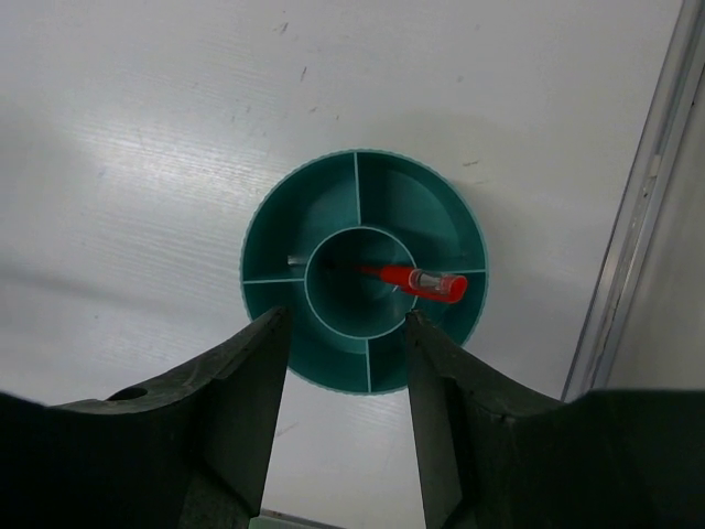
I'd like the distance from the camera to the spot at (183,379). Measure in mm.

85 millimeters.

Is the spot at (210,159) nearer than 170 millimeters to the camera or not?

No.

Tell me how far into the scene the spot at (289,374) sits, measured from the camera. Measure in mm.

365 millimeters.

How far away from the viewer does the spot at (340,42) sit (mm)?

331 millimeters.

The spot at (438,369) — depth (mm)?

91 millimeters.

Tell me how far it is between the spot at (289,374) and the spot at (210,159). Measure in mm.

188 millimeters.

